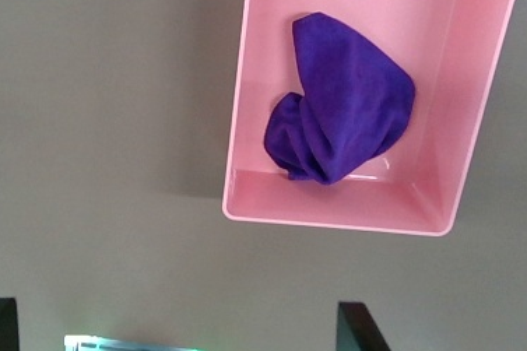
Work out how far the gripper fingertips are from the cloth located at (325, 130).
a. 65.8 centimetres
b. 42.1 centimetres
b. 42.1 centimetres
